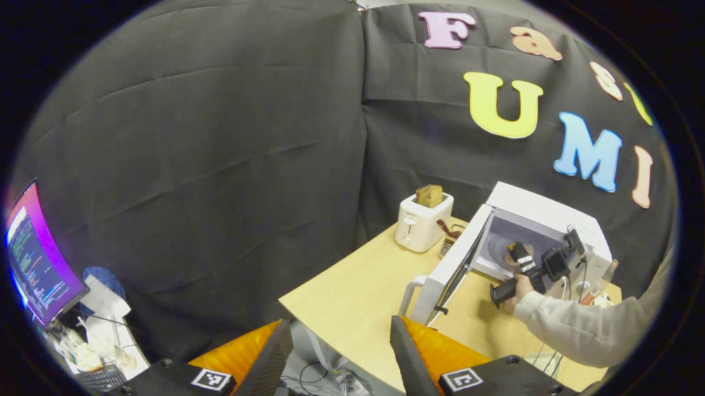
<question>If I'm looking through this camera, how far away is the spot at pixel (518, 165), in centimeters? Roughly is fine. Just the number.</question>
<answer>78</answer>
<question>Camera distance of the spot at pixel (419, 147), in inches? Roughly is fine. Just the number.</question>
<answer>40</answer>
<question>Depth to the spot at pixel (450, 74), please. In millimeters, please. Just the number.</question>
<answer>818</answer>
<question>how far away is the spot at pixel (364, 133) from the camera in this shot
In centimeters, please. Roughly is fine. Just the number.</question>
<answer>112</answer>
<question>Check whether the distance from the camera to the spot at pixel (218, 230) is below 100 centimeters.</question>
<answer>yes</answer>
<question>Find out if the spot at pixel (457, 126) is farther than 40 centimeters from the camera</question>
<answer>yes</answer>
